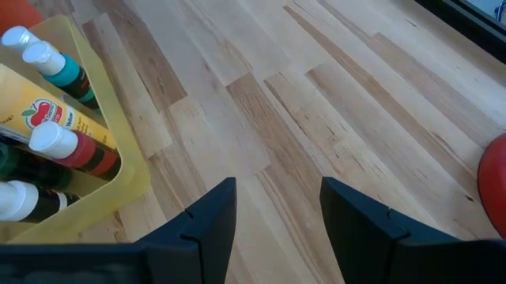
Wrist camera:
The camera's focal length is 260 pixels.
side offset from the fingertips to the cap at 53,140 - Left by 18 cm.
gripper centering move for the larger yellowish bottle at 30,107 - Left by 20 cm / up by 1 cm.
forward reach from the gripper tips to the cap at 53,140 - 10 cm.
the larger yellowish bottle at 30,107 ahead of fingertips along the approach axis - 11 cm.
